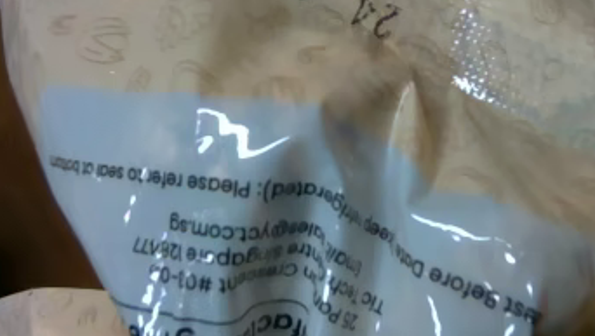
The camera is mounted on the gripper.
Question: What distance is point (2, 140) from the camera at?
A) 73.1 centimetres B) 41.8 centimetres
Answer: A

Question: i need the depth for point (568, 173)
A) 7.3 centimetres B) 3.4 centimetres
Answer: A

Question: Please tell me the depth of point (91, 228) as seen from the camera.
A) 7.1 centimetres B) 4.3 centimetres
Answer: A

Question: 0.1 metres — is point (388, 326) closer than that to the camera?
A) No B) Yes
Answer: B

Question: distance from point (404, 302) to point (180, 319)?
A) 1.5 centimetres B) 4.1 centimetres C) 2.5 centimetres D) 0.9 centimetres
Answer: C

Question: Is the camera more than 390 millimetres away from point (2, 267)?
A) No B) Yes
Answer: B

